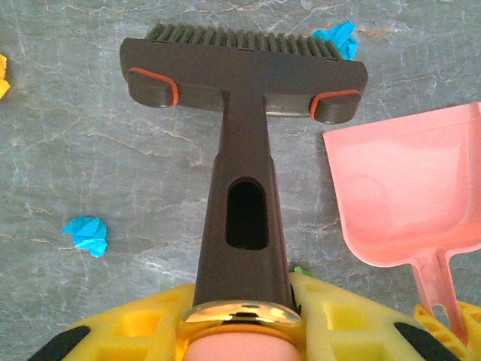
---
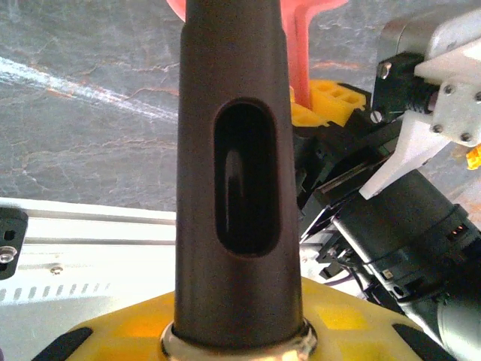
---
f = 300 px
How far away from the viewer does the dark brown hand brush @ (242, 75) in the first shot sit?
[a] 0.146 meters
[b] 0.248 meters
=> a
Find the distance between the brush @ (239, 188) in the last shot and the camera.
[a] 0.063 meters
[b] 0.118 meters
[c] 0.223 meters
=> a
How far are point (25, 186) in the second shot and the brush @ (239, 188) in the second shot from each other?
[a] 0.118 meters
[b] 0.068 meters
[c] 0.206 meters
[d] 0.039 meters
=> c
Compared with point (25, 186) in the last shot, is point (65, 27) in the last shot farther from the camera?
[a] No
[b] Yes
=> a
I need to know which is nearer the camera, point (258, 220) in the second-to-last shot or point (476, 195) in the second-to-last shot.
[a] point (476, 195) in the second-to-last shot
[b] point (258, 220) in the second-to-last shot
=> b
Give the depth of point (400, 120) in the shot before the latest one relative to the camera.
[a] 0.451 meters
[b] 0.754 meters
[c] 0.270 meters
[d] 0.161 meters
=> c
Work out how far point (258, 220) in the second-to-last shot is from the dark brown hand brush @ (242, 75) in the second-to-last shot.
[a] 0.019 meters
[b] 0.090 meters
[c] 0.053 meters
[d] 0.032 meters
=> b
